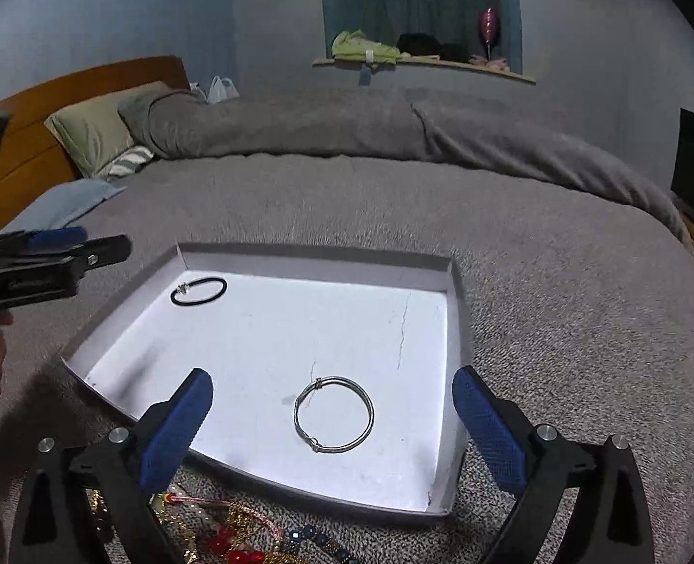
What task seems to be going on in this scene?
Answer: sorting jewelry on a bed
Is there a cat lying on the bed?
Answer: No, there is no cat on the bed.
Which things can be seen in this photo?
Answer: box, bracelets, beaded jewelry, bed, pillows, blanket, window, balloon, gripper
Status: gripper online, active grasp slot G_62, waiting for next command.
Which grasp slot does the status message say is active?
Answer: G_62
Please report the distance between the lens and the shallow white tray at (456,311). Roughly is fine.
Answer: 20 centimetres
